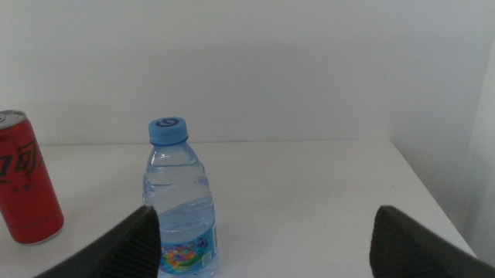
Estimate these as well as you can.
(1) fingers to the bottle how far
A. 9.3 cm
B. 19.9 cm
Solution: B
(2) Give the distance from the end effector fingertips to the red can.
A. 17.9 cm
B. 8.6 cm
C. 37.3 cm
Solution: C
